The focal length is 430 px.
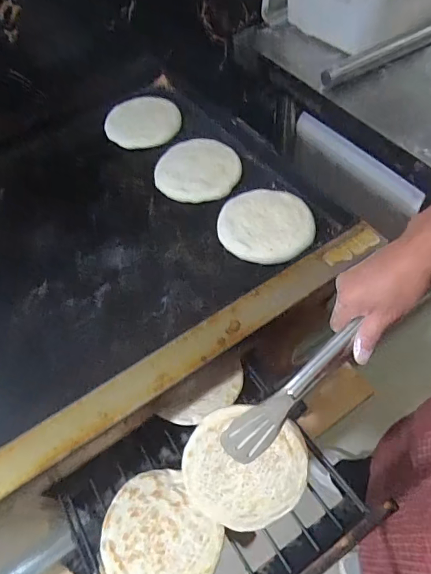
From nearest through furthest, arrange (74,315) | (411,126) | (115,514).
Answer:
(115,514), (74,315), (411,126)

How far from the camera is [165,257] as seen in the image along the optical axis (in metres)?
0.569

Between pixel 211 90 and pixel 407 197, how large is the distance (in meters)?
0.476

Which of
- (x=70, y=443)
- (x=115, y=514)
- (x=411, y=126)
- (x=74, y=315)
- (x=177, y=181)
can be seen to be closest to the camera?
(x=70, y=443)

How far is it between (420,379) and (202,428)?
1.129 m

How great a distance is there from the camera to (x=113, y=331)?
20.50 inches

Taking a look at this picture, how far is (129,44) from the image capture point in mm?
799

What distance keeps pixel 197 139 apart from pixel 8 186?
0.298m

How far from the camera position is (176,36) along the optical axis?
0.843m

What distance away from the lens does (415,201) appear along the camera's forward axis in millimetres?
866

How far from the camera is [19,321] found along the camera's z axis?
1.740 ft

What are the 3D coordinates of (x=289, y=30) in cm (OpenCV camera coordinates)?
(15.6, -53.8, 91.0)

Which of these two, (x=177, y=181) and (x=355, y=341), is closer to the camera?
(x=355, y=341)

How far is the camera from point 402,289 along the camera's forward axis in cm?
39.3

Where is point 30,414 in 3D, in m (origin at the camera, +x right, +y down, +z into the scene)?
(-0.203, 0.141, 0.477)

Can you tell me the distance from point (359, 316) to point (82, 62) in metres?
0.691

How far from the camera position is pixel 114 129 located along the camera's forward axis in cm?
70.6

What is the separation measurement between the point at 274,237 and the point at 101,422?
301 millimetres

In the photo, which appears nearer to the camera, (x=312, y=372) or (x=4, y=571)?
(x=312, y=372)

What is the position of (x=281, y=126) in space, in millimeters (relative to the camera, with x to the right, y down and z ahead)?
(165, -402, 1084)

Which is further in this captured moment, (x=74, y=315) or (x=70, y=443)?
(x=74, y=315)

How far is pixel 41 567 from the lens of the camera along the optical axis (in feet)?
1.903

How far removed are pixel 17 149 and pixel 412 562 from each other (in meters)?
0.794
